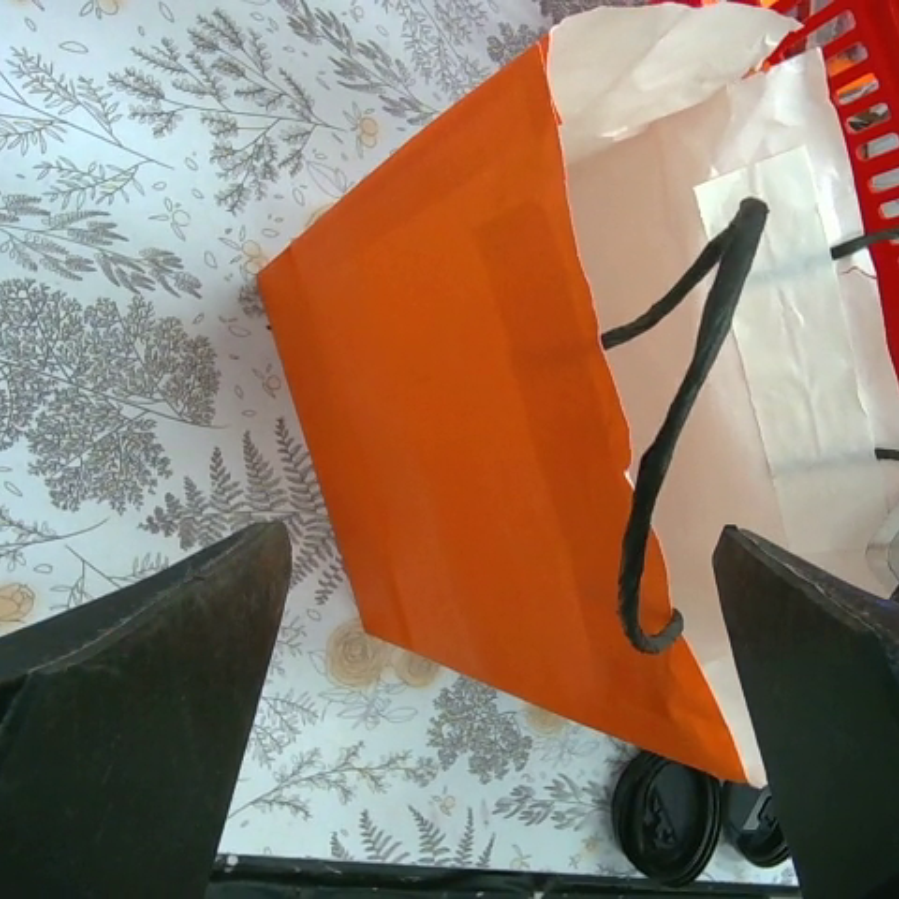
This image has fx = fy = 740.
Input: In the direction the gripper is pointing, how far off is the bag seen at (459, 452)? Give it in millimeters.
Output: Something like 98 mm.
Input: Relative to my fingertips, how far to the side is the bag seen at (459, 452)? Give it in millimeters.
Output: Around 18 mm left.
